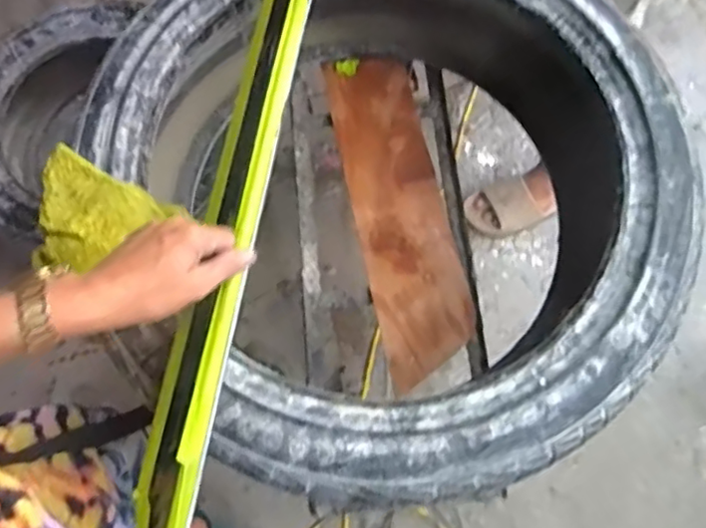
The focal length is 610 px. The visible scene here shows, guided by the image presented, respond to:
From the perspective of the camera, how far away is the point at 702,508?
4.541 feet

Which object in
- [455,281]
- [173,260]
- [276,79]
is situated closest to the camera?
[173,260]

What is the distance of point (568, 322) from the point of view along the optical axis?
0.62 m

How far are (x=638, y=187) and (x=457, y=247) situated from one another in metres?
0.29

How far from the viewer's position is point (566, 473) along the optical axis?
140.7 cm

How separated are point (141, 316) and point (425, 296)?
1.642 ft

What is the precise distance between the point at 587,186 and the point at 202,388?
0.61 meters

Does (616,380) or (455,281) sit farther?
(455,281)

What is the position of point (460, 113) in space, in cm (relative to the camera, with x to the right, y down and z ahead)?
(28.0, -40.5, 158.5)

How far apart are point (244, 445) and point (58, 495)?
17.9cm

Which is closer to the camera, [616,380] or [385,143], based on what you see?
[616,380]

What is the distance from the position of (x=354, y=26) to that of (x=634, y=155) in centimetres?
47.2

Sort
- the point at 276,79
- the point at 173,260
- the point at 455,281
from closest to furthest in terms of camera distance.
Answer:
the point at 173,260 → the point at 276,79 → the point at 455,281

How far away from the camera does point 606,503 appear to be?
1.34m

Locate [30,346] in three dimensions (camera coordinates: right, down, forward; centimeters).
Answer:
(-21.4, 5.2, 41.2)

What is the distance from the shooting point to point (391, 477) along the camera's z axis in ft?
1.86

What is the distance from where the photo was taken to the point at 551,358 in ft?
1.99

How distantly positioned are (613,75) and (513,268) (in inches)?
33.15

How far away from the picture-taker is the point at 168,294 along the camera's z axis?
1.491ft

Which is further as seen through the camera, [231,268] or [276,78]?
[276,78]

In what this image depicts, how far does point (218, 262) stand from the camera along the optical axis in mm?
486

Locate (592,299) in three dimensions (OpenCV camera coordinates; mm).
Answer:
(236, 30, 621)

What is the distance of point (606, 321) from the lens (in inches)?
23.78
